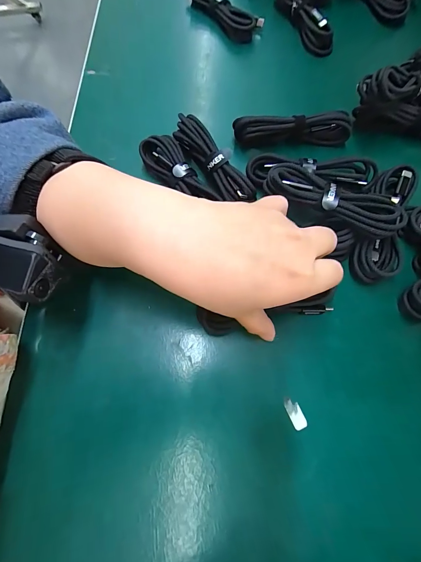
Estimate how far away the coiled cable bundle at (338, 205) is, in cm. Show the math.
Opposite edges: (267, 175), (403, 226)
Actual span ≈ 12.4 cm
Span in pixels = √((403 − 267)² + (226 − 175)²) = 145 px
Focal length ≈ 280 px
Depth = focal length × actual span ÷ span in pixels = 280 × 12.4 ÷ 145 = 23.9 cm
